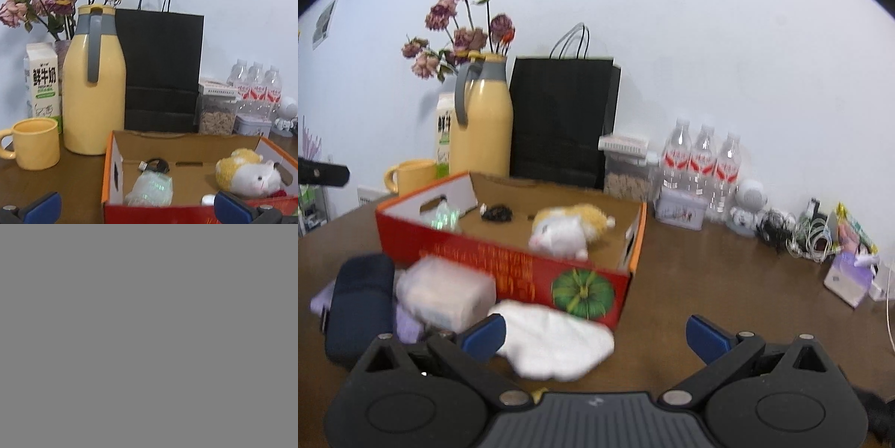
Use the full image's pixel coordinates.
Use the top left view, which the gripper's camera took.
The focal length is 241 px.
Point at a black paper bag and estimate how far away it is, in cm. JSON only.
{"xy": [162, 70], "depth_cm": 59.2}
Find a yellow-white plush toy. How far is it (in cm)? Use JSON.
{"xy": [251, 172], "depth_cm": 33.7}
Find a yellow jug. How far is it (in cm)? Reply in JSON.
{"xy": [93, 92], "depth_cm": 45.6}
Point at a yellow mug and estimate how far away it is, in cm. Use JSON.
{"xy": [33, 142], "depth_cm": 40.7}
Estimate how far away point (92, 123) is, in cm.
47.9
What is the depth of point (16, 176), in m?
0.399
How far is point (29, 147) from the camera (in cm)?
40.9
